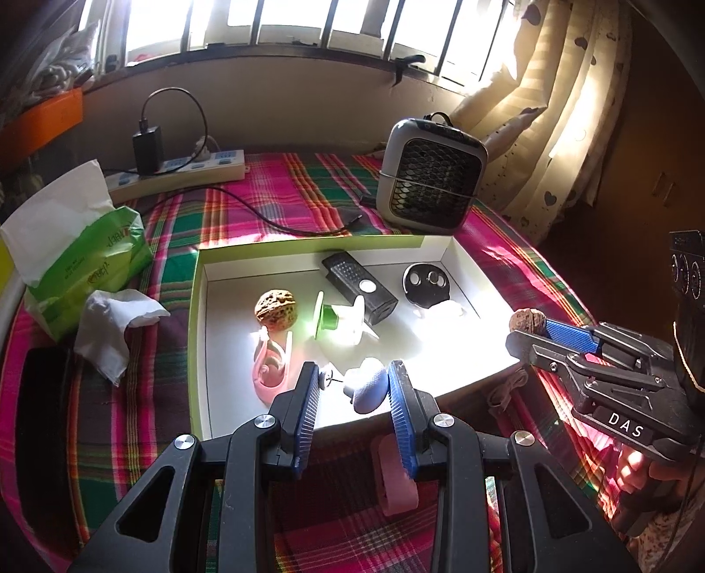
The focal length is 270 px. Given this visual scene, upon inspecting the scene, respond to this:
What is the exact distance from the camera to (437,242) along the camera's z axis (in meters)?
0.262

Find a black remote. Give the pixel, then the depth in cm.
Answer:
(359, 287), 20.5 cm

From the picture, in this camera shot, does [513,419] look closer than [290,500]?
No

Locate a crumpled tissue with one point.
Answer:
(115,326)

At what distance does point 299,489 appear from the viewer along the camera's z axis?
12.4cm

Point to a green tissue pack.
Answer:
(83,260)

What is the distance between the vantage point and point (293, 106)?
0.428 meters

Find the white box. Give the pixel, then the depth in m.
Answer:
(196, 334), 0.149 m

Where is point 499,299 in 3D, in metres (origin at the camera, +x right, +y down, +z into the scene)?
(0.129, -0.001, 0.214)

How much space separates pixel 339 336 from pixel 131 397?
0.525 feet

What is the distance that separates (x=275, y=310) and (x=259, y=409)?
0.065 m

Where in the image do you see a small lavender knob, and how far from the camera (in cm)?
(370, 388), 10.5 cm

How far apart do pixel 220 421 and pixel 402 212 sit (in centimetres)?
27.4

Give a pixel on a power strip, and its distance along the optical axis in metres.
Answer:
[178, 176], 0.292 metres

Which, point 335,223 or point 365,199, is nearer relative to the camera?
point 335,223

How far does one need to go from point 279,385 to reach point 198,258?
11.1 centimetres

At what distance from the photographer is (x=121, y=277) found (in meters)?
0.170

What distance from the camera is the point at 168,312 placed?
167 mm

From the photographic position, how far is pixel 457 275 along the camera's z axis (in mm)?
264

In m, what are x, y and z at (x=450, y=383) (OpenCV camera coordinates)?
(0.073, 0.062, 0.188)

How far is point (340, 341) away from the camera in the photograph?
0.638 feet

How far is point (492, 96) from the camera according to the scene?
40.7 centimetres

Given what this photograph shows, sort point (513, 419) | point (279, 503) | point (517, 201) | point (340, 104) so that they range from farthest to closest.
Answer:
1. point (517, 201)
2. point (340, 104)
3. point (513, 419)
4. point (279, 503)
